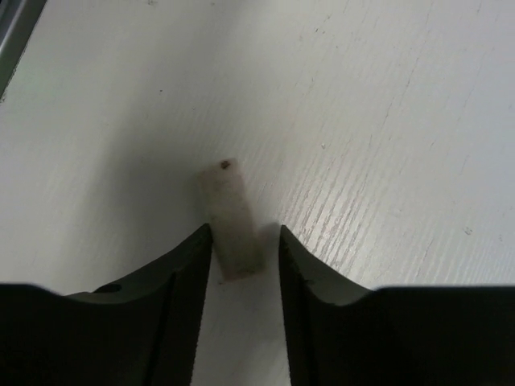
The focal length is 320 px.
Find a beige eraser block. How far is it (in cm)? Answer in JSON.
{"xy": [222, 186], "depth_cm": 14.9}
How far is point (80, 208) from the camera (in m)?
0.15
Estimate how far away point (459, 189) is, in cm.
15.4
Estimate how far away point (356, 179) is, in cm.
15.3
